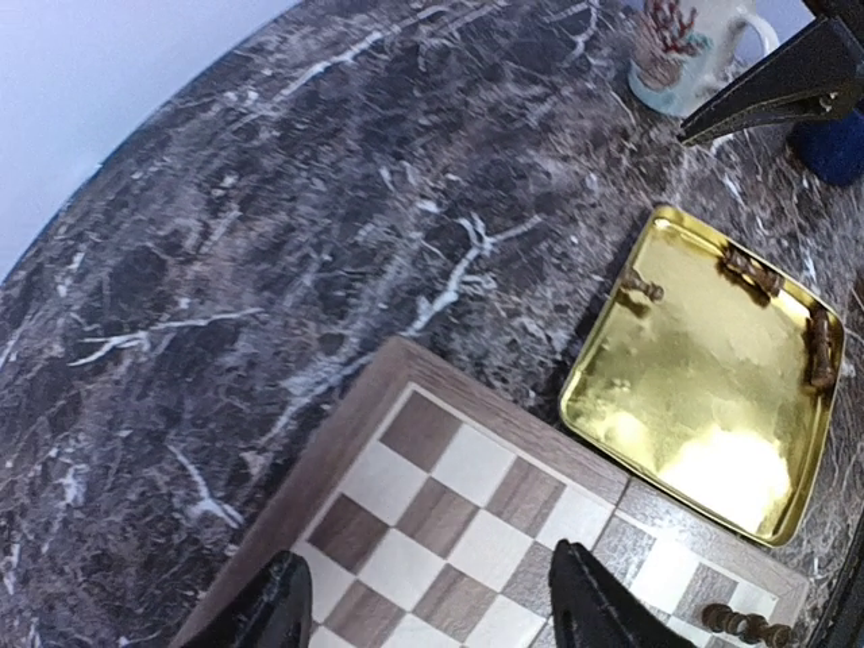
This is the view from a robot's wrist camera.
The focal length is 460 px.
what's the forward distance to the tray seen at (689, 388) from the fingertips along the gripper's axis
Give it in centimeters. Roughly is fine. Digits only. 15
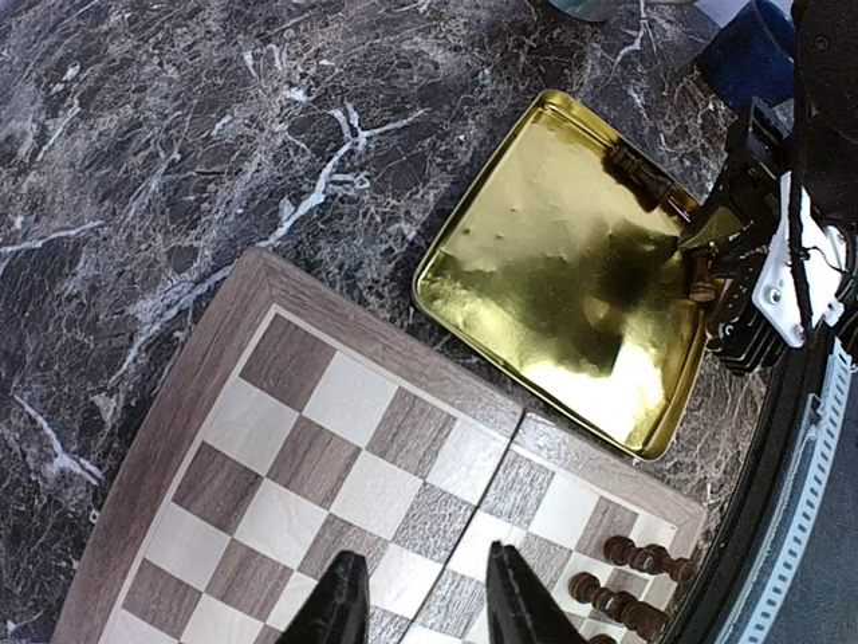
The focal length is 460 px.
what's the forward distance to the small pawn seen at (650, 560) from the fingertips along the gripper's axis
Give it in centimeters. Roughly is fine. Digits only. 6
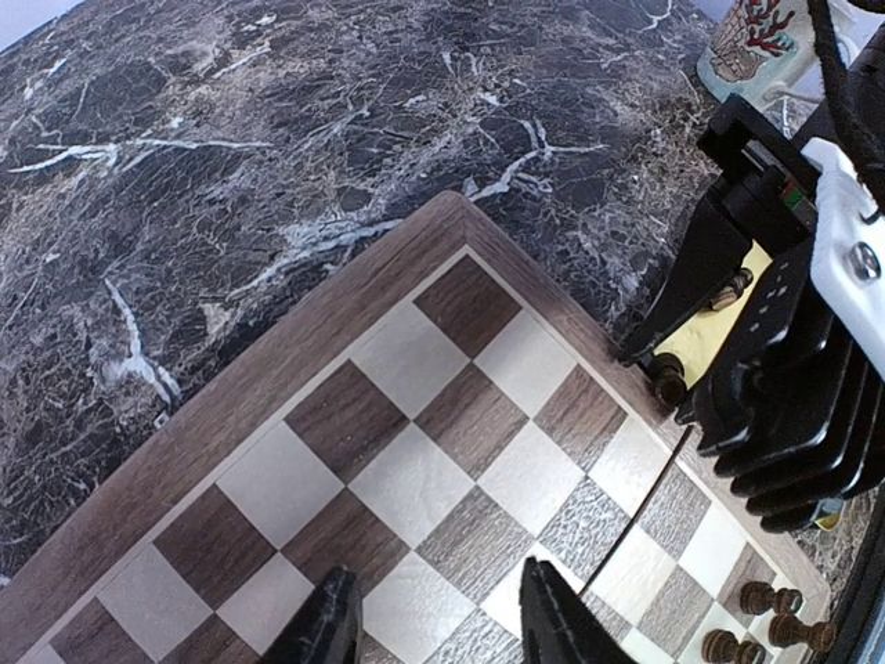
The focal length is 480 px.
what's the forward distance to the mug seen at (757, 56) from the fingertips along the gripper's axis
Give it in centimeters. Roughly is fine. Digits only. 27
